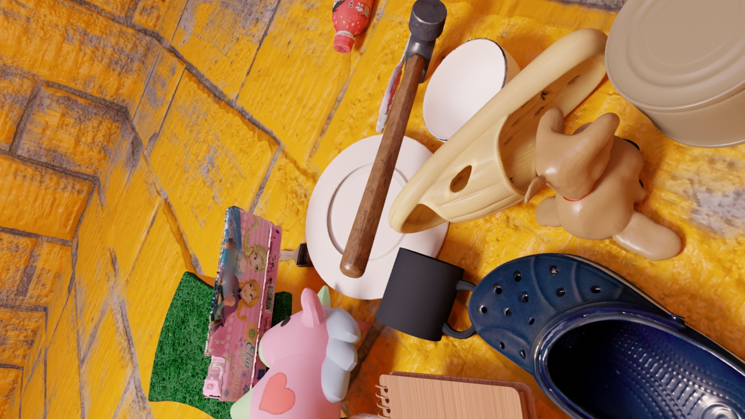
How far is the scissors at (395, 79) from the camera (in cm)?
73.0
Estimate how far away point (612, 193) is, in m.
0.373
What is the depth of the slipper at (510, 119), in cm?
50.2
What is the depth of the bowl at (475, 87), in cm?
56.9
